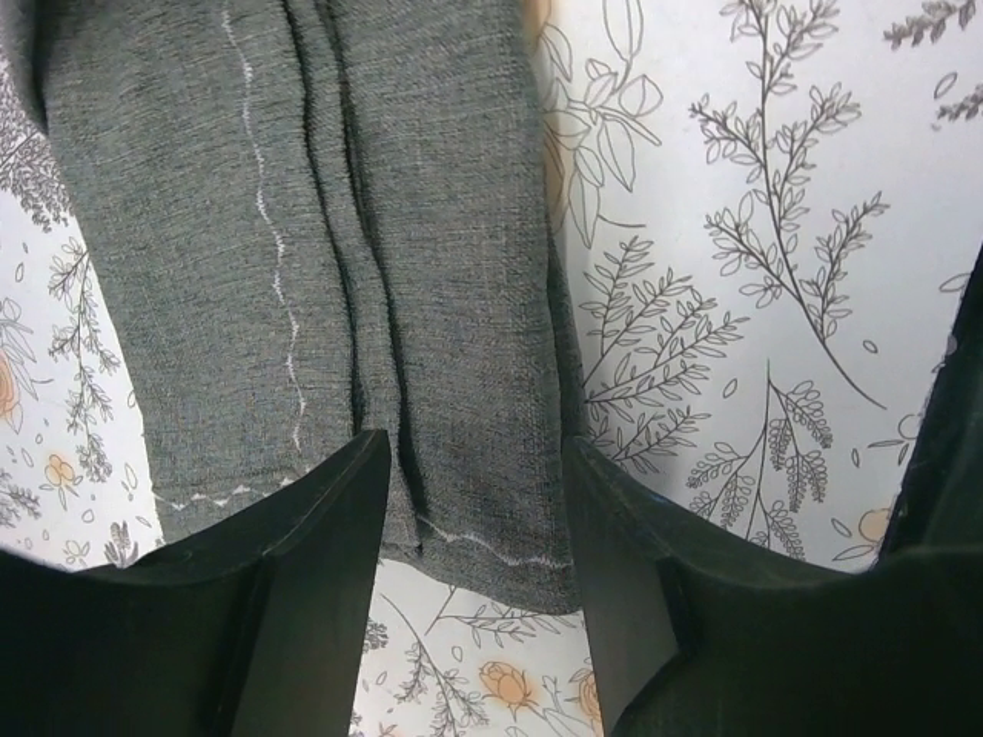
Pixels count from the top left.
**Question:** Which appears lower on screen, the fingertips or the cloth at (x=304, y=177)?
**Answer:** the fingertips

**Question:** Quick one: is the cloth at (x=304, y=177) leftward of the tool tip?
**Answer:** yes

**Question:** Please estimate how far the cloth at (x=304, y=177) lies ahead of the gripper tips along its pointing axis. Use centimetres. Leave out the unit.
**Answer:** 6.0

